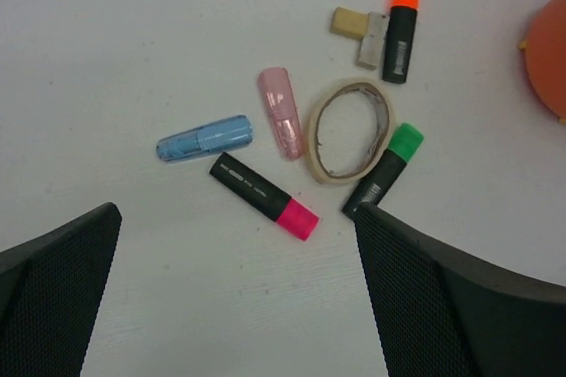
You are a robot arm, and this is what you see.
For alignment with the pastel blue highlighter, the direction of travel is left.
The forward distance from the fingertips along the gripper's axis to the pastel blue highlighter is 0.166 m.
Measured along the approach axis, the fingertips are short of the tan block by 0.272 m.
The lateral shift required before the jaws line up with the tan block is 0.103 m right.
